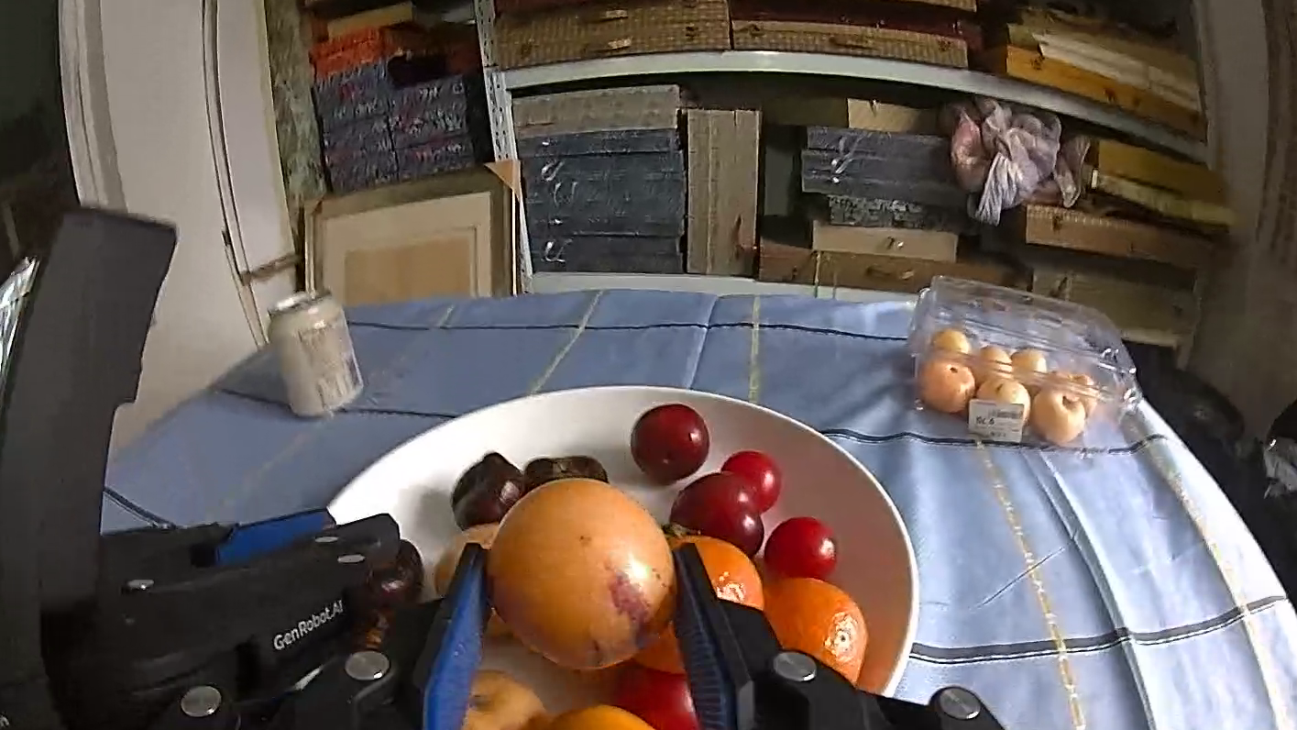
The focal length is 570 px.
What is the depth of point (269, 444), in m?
0.378
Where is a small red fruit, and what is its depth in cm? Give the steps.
Location: (670, 435)
Edge pixels: (634, 457), (707, 427)
Span in pixels = sqrt((707 - 634)^2 + (457 - 427)^2) = 79 px
Real span: about 3.9 cm
Depth = focal length * real span / span in pixels = 570 * 3.9 / 79 = 28.1 cm
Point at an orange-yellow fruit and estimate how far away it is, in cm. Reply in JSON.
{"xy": [578, 568], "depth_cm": 10.4}
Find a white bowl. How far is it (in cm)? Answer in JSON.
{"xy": [411, 481], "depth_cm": 28.4}
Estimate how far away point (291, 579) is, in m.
0.109
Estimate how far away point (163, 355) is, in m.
1.080
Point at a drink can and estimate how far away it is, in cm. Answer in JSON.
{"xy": [309, 336], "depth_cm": 37.9}
